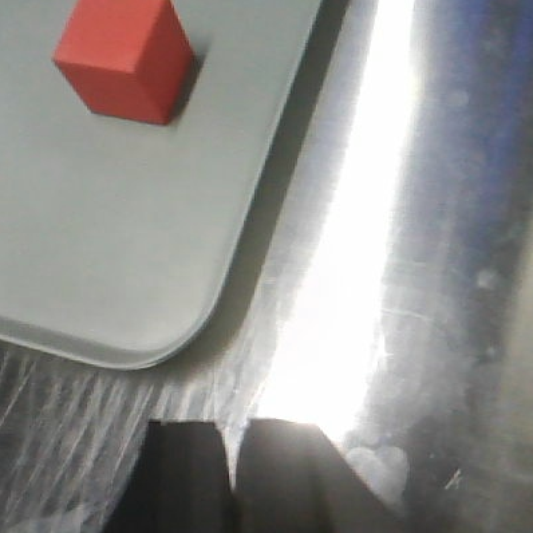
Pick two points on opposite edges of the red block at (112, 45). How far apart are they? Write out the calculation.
Physical size: about 4.9 cm
Endpoints: (65, 28), (187, 73)
Size in pixels = sqrt((187 - 65)^2 + (73 - 28)^2) = 130 px
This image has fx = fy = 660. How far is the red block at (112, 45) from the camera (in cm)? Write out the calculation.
Distance = focal length * physical size / size in pixels = 660 * 4.9 / 130 = 24.9 cm
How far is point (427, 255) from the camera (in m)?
0.229
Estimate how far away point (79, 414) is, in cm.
24.0
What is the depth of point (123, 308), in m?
0.243
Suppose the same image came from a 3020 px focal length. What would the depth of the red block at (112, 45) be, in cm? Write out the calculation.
Distance = focal length * physical size / size in pixels = 3020 * 4.9 / 130 = 113.8 cm
